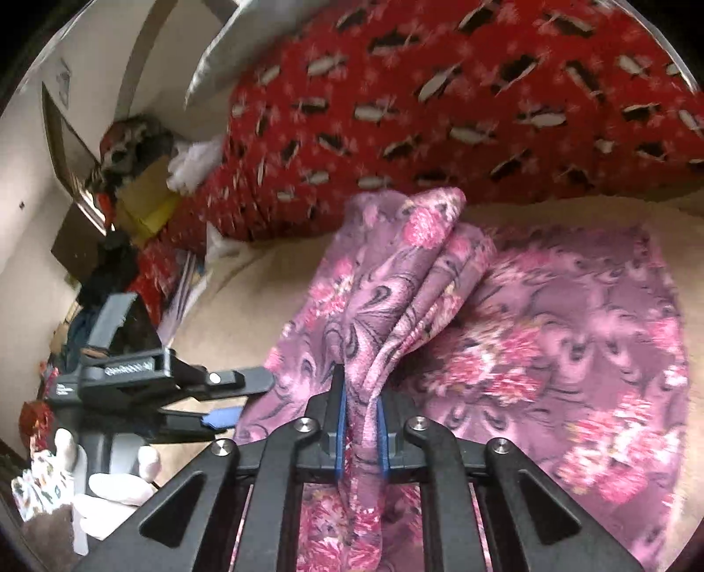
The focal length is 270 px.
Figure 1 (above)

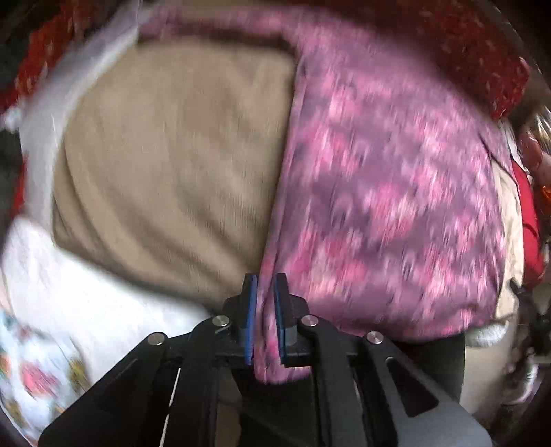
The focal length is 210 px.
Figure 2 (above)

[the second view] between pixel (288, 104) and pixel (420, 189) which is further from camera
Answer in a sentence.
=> I think pixel (288, 104).
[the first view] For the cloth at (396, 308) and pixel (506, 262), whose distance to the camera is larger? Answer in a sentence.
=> It's pixel (506, 262).
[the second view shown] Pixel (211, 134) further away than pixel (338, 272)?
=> yes
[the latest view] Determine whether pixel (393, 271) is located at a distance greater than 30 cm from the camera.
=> no
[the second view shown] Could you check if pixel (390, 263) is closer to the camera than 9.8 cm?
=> no
